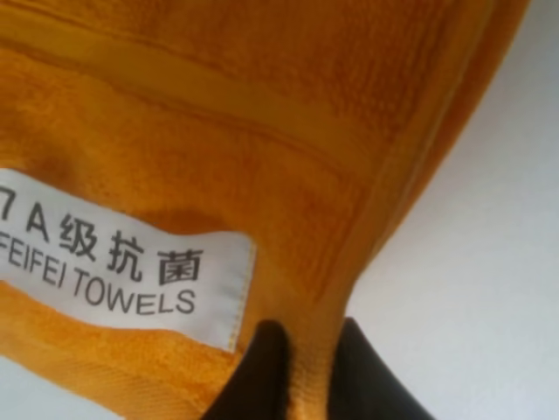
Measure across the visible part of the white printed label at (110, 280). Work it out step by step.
Actual span ≈ 3.3 cm
Endpoints: (98, 325), (129, 216)
Span in the image = √((129 - 98)² + (325 - 216)²) = 113 px
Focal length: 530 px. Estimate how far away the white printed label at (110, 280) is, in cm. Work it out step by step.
Depth = focal length × actual span / span in the image = 530 × 3.3 / 113 = 15.5 cm
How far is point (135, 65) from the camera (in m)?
0.14
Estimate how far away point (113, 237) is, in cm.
14.2
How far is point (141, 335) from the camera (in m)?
0.15
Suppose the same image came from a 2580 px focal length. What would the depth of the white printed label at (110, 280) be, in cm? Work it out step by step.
Depth = focal length × actual span / span in the image = 2580 × 3.3 / 113 = 75.3 cm
